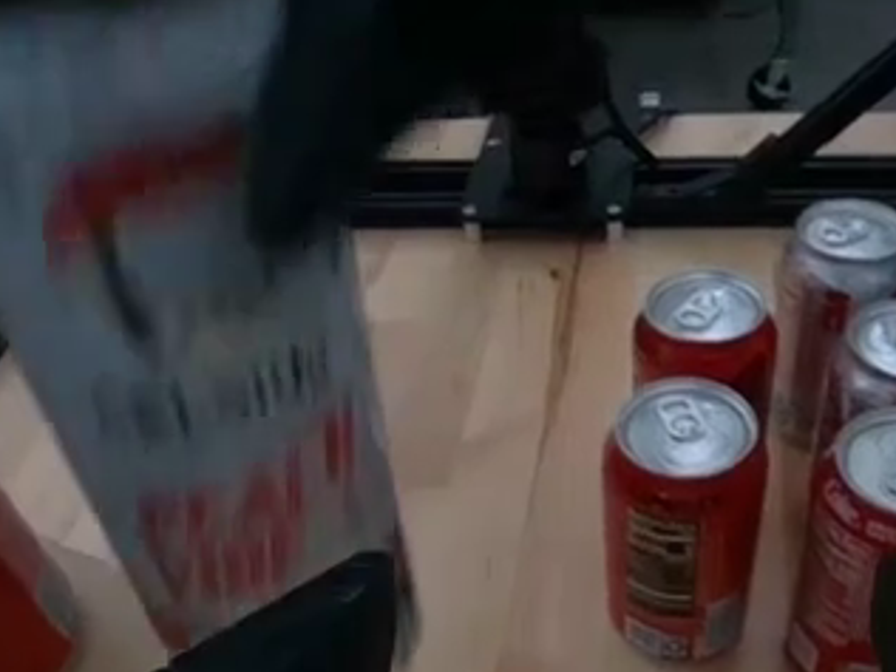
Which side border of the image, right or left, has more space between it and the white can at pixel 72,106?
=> right
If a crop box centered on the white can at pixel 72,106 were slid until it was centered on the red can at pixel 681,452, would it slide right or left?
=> right
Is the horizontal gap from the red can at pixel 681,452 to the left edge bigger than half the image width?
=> yes
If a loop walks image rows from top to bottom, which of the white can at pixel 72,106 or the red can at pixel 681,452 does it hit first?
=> the white can
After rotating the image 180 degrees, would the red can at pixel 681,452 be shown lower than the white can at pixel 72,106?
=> no
